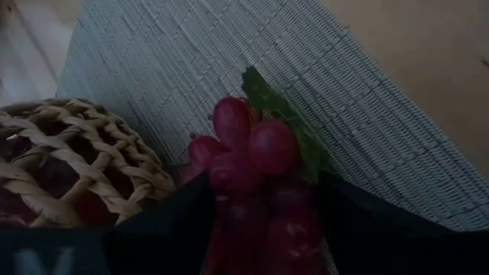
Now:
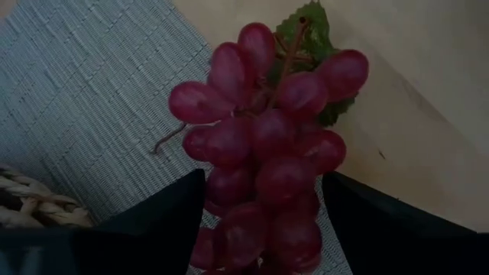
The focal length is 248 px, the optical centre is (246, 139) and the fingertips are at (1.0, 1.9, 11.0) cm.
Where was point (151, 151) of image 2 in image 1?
[213, 87]
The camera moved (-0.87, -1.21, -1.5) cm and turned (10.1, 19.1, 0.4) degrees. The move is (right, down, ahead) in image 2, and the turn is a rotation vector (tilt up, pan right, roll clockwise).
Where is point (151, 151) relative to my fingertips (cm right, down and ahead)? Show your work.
Match in image 1: (213, 87)
Lens distortion: small
With the camera's turn undone = (213, 87) rotated by (-10.1, -19.1, -0.4) degrees = (123, 129)
Disparity in x = 123 - 151 = -28 px
Pixels from centre = 123 - 246 = -123 px
Depth = (focal length × move right - pixels from centre × move ahead) / disparity = (248 × (-0.87) - (-123) × (-1.5)) / (-28) = (-215.76 - 184.5) / (-28) = -400.26 / (-28) = 14.3 cm
Right of the camera = (x - centre x) × depth / focal length = (151 - 246) × 14.3 / 248 = -5.5 cm
Down from the camera = (y - centre y) × depth / focal length = (151 - 139) × 14.3 / 248 = 0.7 cm
Offset = (right, down, depth) - fingertips = (-5.5, 0.7, 14.3) - (1.0, 1.9, 11.0) = (-6.5, -1.2, 3.3) cm
Between the fingers? no
